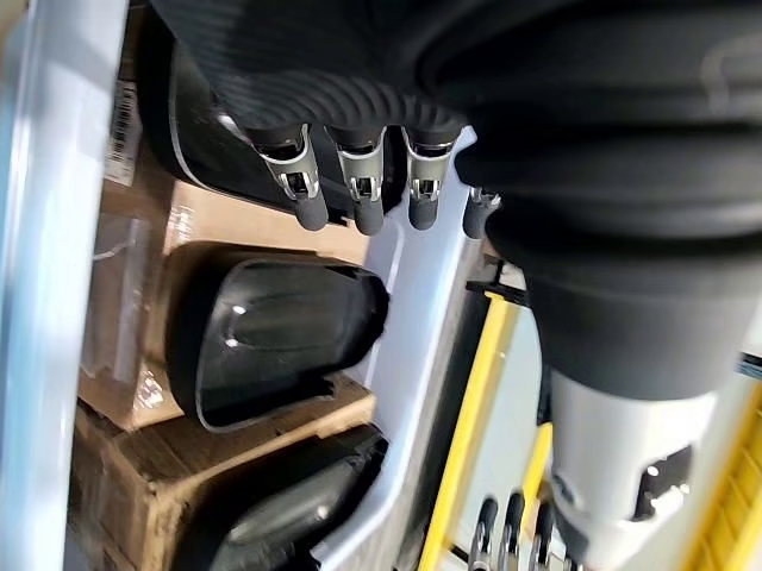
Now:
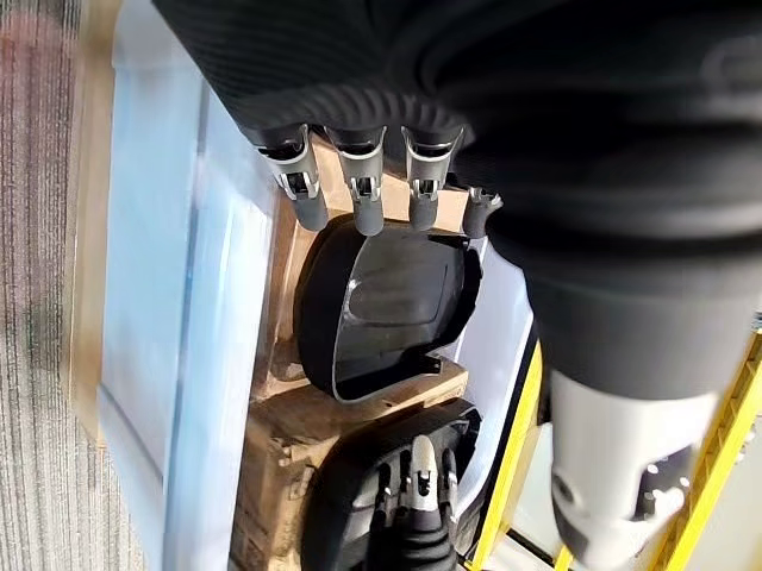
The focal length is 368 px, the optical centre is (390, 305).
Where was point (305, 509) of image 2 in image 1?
[176, 544]
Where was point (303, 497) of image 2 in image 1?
[173, 533]
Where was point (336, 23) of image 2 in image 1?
on the gripper
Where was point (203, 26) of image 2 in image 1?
on the gripper
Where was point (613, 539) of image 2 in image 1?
on the gripper
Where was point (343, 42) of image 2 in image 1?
on the gripper
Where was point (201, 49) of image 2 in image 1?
on the gripper
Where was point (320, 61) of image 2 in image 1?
on the gripper
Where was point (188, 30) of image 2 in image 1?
on the gripper
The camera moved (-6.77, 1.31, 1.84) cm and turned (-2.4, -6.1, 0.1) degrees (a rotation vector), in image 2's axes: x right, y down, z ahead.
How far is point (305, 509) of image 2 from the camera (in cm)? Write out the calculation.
In image 1: (176, 544)
Lens distortion: small
Without the rotation = (176, 544) rotated by (2.4, 6.1, -0.1) degrees = (230, 511)
Disparity in x = 230 - 305 = -75 px
Pixels from centre = 230 - 390 = -160 px
Depth = (focal length * move right - pixels from centre * move ahead) / disparity = (368 * (-6.77) - (-160) * 1.84) / (-75) = (-2491.36 - (-294.4)) / (-75) = -2196.96 / (-75) = 29.3 cm
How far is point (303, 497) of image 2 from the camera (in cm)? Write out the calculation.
In image 1: (173, 533)
Lens distortion: small
Without the rotation = (173, 533) rotated by (2.4, 6.1, -0.1) degrees = (228, 501)
Disparity in x = 228 - 303 = -75 px
Pixels from centre = 228 - 390 = -162 px
Depth = (focal length * move right - pixels from centre * move ahead) / disparity = (368 * (-6.77) - (-162) * 1.84) / (-75) = (-2491.36 - (-298.08)) / (-75) = -2193.28 / (-75) = 29.2 cm
